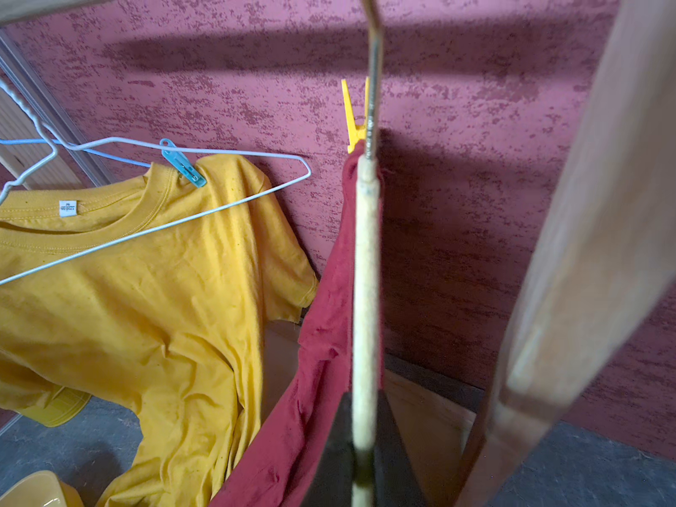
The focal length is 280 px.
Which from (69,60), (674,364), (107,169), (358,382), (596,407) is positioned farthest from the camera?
(107,169)

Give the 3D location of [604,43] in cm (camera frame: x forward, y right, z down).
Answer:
(16.2, 16.6, -12.2)

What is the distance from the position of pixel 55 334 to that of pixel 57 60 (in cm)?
42.5

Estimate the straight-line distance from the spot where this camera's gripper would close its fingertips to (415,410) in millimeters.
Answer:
445

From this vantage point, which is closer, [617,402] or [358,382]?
[358,382]

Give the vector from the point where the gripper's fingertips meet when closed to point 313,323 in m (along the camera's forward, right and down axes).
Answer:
(0.225, -0.034, 0.023)

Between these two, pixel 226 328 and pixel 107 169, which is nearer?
pixel 226 328

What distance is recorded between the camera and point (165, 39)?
0.344m

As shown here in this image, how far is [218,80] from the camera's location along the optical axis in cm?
34.3

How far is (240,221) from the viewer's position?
0.373m

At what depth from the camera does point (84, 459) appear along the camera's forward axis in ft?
1.804

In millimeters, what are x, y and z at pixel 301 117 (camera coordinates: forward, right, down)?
(315, -39, -140)

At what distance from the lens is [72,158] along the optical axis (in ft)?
2.193

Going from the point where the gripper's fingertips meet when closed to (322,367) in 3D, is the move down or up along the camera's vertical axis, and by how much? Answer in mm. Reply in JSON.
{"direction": "down", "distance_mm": 71}

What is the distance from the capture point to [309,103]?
0.298 metres

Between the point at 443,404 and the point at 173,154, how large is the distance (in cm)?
48.3

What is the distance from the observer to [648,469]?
1.221ft

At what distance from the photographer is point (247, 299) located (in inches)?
16.08

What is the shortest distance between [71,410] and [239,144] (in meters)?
0.614

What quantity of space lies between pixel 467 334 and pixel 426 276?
0.372 feet

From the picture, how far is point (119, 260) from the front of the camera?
1.210ft

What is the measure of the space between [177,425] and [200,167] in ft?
1.304

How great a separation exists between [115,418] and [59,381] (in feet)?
0.617

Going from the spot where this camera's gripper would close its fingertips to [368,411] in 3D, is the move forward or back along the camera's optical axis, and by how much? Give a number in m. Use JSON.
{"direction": "back", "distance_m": 0.023}

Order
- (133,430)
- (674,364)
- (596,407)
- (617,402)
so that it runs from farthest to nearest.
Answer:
(133,430) → (596,407) → (617,402) → (674,364)

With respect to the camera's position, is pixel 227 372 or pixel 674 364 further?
pixel 227 372

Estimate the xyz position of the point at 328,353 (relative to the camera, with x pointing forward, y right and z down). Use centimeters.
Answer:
(31.0, -0.9, 10.0)
